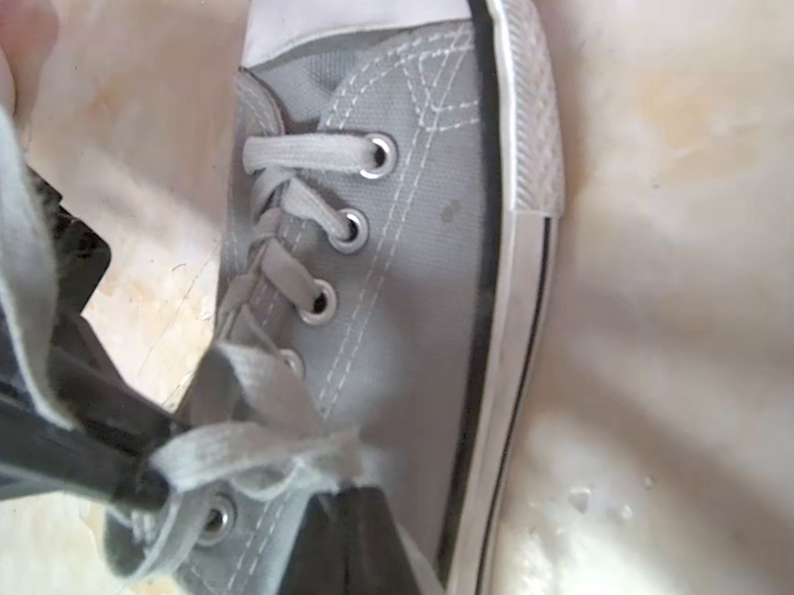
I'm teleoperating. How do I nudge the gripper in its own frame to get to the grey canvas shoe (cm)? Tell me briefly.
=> Estimate: 1.1 centimetres right, 4.8 centimetres up and 4.4 centimetres forward.
